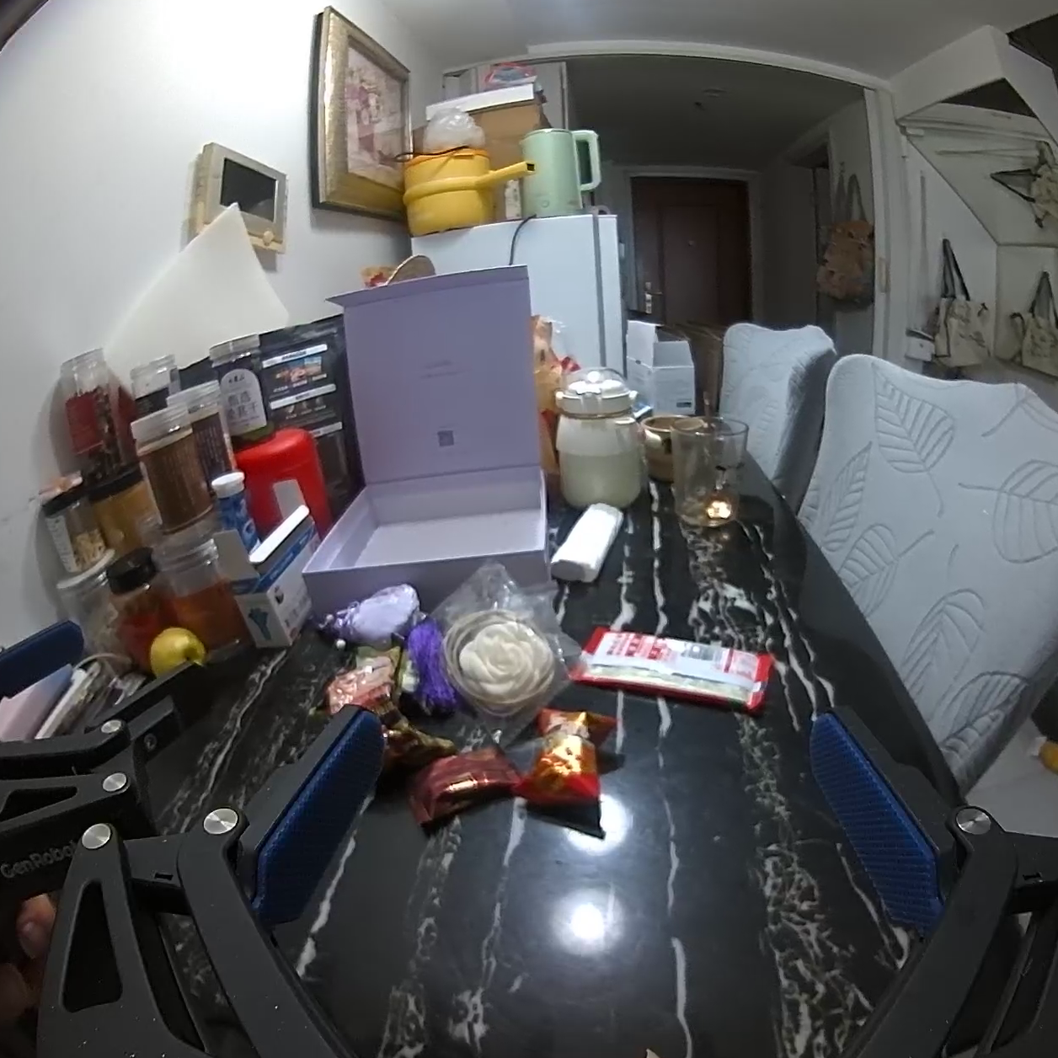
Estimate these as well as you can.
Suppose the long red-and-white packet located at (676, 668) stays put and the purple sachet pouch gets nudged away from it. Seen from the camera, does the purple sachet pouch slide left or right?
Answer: left
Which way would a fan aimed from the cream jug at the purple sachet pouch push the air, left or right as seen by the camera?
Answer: left
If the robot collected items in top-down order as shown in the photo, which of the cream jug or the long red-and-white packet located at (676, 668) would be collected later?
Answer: the long red-and-white packet
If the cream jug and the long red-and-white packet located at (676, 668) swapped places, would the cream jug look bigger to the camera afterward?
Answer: yes
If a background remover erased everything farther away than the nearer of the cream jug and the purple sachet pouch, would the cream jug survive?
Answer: no
